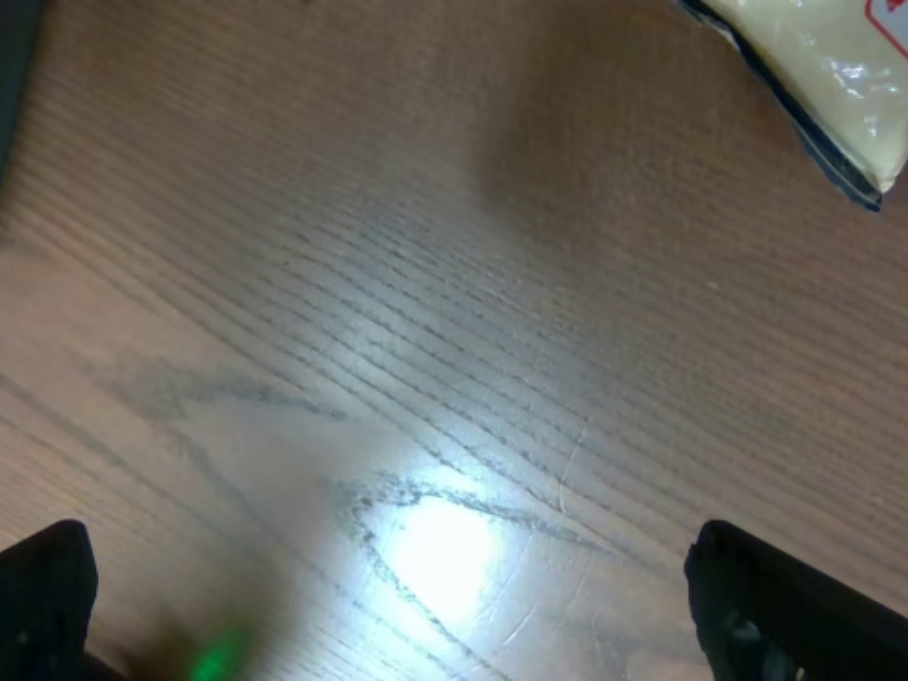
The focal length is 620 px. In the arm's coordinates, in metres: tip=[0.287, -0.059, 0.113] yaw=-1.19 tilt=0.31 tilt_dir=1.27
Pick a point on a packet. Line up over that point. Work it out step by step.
Packet: pixel (869, 65)
Spot straight below the gripper: (469, 347)
Error right in the image: about 0.088 m
Error up in the image: about 0.082 m
Image right, in the arm's axes = (cos(yaw), sin(yaw)) = (cos(-1.19), sin(-1.19)) = (0.372, -0.928)
Image up, in the arm's axes = (-sin(yaw), cos(yaw)) = (0.928, 0.372)
Move = error right * image right + error up * image up = 0.088 * (0.372, -0.928) + 0.082 * (0.928, 0.372) = (0.109, -0.051) m
New position = tip + move = (0.287, -0.059) + (0.109, -0.051) = (0.396, -0.110) m
Distance to move = sqrt(0.109^2 + (-0.051)^2) = 0.120 m
Lined up before moving (within 0.02 m)? 0.120 >= 0.02, so no
